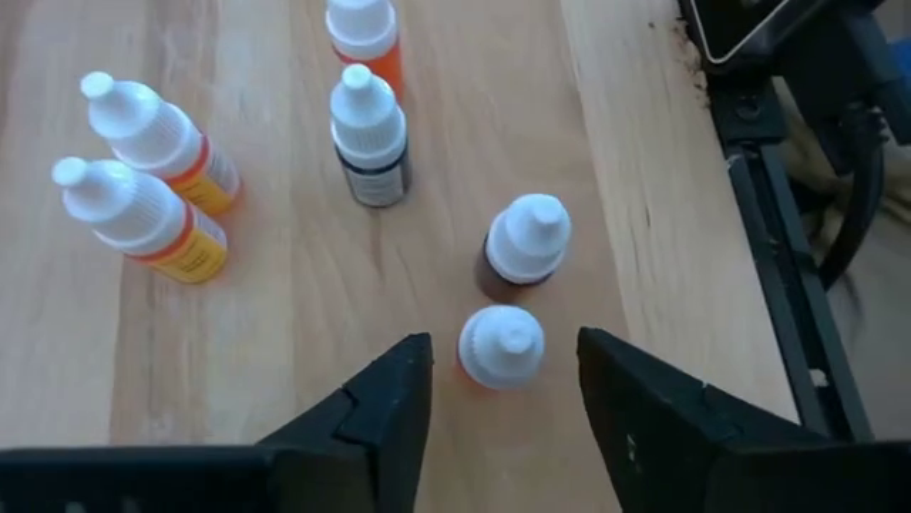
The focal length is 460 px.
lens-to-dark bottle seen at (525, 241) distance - 95 mm
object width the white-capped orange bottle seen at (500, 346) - 22 mm
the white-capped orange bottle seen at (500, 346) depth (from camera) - 111 mm
